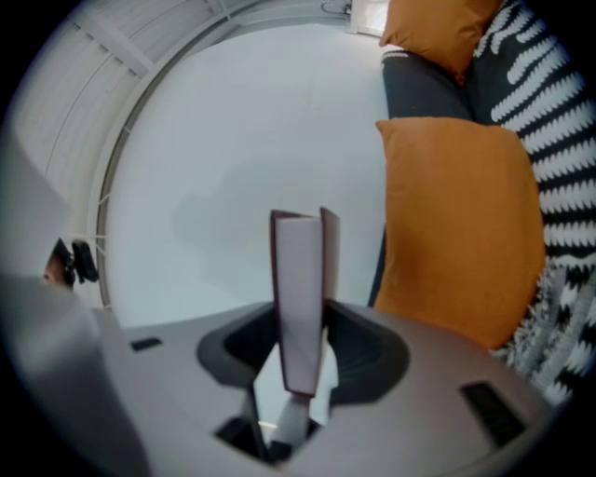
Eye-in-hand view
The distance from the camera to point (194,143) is 17.8 inches.
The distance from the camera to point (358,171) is 14.5 inches.
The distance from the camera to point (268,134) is 16.0 inches.
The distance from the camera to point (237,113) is 16.8 inches.
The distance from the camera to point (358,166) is 14.5 inches.
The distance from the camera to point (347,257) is 14.7 inches.
